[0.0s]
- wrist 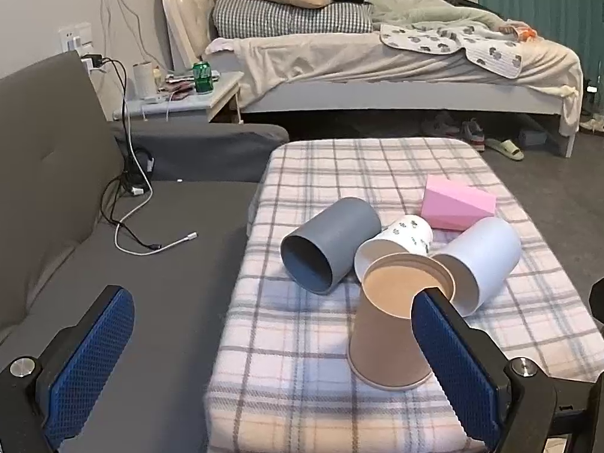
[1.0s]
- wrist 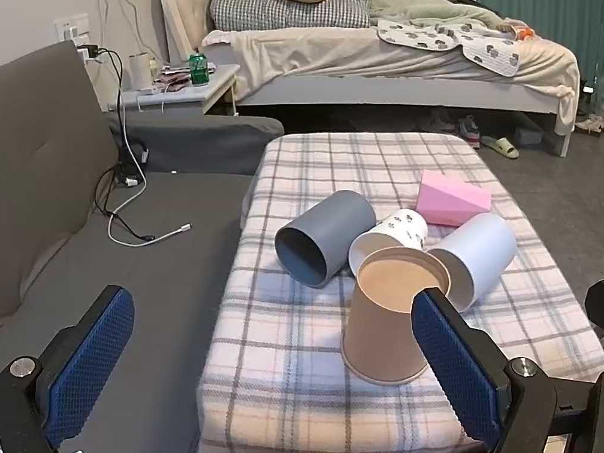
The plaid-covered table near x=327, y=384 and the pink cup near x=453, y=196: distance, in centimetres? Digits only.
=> 27.2
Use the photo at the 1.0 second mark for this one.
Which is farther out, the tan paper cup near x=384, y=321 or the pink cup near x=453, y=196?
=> pink cup
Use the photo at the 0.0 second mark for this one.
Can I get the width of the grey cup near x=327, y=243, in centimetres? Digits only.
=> 6.4
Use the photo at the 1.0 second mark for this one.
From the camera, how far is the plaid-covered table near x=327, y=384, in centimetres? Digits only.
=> 27.4
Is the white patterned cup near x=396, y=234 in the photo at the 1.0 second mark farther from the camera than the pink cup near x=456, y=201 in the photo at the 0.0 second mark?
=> No
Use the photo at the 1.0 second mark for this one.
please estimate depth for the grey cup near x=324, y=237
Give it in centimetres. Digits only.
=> 35.2
